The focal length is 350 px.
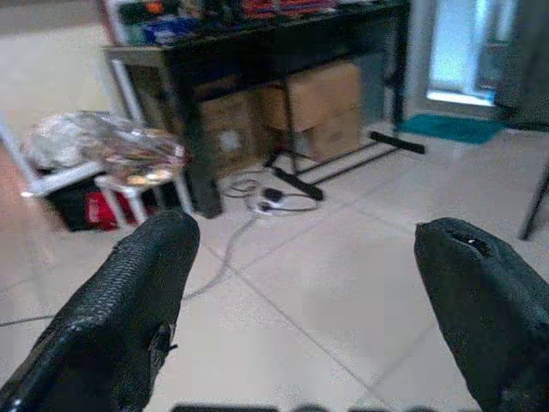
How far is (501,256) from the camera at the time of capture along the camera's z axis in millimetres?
73

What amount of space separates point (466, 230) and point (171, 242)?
0.071m

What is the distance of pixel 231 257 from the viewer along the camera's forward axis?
123.2 cm

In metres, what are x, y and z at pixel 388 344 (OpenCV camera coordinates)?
(0.270, 0.351, 0.881)

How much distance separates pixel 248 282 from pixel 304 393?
0.391 m

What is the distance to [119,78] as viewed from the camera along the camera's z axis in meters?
1.408

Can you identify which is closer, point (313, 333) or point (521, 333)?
point (521, 333)

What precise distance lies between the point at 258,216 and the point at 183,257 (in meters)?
1.335

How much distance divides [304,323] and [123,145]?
32.68 inches

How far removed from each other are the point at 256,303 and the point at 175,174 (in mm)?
569

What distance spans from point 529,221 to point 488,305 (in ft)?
4.106

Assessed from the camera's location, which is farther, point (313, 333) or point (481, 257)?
point (313, 333)

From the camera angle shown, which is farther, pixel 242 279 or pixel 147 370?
pixel 242 279

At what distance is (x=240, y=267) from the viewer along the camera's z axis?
1182 millimetres

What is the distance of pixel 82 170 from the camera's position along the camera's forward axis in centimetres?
142.5

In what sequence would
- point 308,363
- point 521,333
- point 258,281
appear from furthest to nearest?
point 258,281 → point 308,363 → point 521,333

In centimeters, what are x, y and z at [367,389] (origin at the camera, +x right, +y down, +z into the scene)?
(19.8, 42.0, 79.9)

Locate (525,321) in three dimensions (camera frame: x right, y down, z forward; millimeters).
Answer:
(43, 21, 62)

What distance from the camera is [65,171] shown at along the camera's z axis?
1421 mm

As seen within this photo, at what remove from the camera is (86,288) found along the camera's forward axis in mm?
65

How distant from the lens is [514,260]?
2.89 inches

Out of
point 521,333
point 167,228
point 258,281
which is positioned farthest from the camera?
point 258,281

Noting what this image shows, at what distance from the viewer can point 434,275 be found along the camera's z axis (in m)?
0.093
